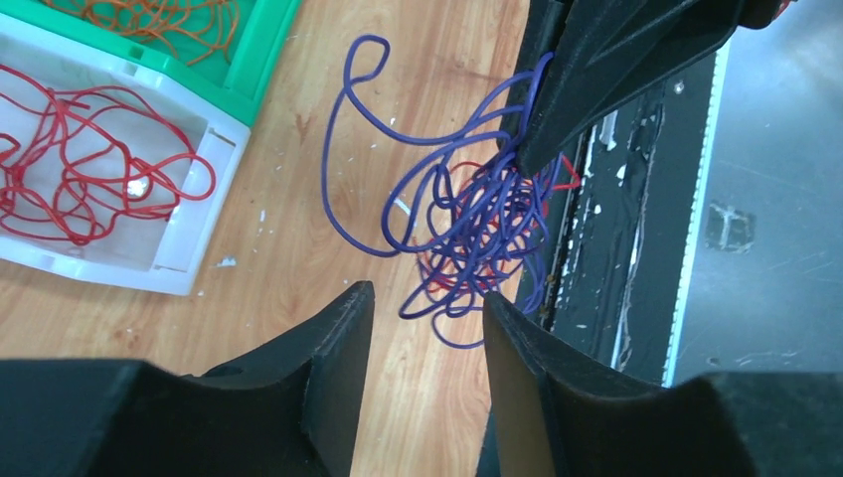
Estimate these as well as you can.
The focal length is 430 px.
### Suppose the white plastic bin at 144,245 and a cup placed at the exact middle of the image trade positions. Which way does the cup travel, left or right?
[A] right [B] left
[B] left

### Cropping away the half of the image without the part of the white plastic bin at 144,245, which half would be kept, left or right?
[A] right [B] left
[B] left

